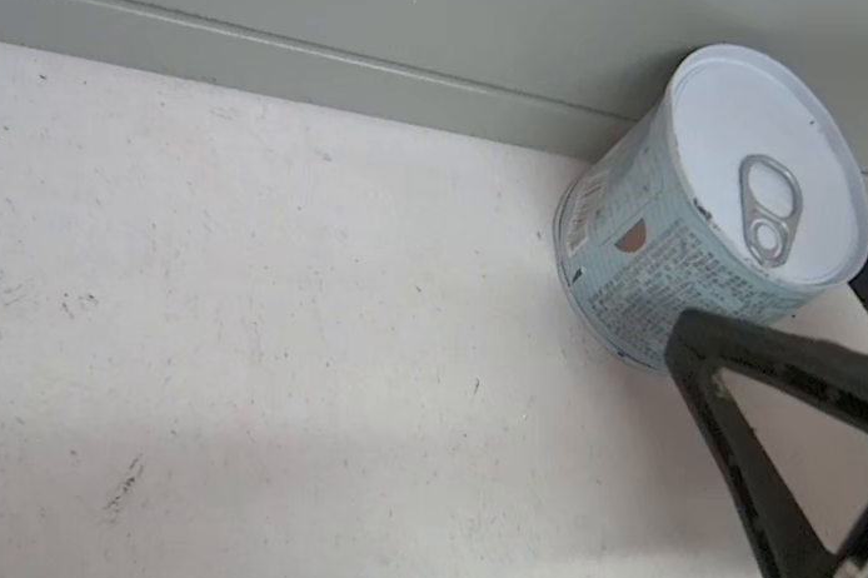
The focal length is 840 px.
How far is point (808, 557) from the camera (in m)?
0.19
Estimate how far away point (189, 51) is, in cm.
22.8
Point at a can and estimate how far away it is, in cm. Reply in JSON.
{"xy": [716, 215], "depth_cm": 22.4}
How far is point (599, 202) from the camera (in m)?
0.25
